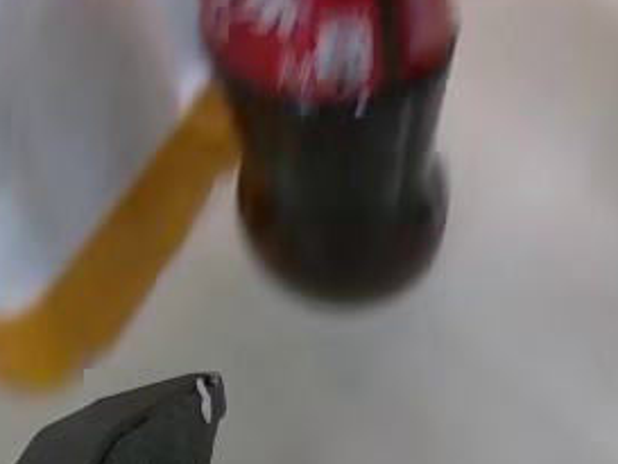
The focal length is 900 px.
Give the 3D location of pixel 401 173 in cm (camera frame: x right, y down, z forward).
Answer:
(2.2, -1.4, 21.6)

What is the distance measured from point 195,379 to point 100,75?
0.469 feet

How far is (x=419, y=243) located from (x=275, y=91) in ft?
0.223

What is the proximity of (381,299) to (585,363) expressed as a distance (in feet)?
0.189

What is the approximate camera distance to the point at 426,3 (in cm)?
18.2

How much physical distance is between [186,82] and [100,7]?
0.043m

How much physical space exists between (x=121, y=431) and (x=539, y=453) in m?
0.154

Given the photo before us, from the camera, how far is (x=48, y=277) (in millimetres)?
221

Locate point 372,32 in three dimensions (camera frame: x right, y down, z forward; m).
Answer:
(0.013, -0.038, 0.179)

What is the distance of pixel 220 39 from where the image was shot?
19.1cm

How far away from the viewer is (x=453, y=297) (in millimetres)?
245

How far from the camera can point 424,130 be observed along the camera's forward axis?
0.211 metres

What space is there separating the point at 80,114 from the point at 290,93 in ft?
0.192

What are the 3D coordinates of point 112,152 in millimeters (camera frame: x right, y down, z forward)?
(-48, -19, 234)

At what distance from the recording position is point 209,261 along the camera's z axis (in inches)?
10.35

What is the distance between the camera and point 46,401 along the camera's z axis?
0.236m

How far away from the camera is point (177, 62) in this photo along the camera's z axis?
0.831ft

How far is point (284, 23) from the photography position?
0.585 ft
